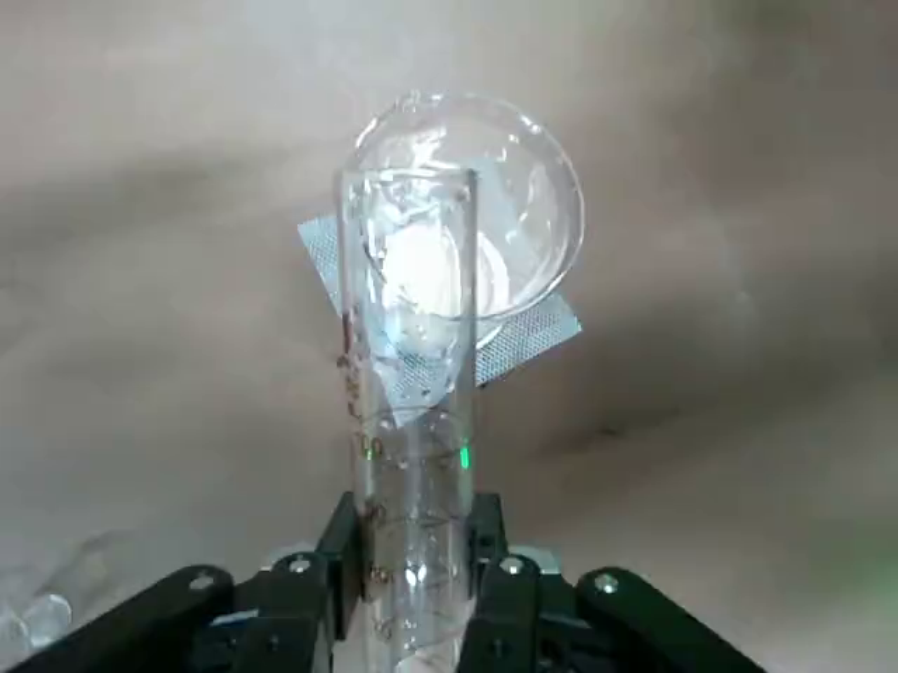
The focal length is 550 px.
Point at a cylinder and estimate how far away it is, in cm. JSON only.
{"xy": [407, 220], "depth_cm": 11.6}
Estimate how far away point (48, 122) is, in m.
0.430
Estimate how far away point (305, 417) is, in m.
0.419
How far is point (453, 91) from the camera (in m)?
0.490
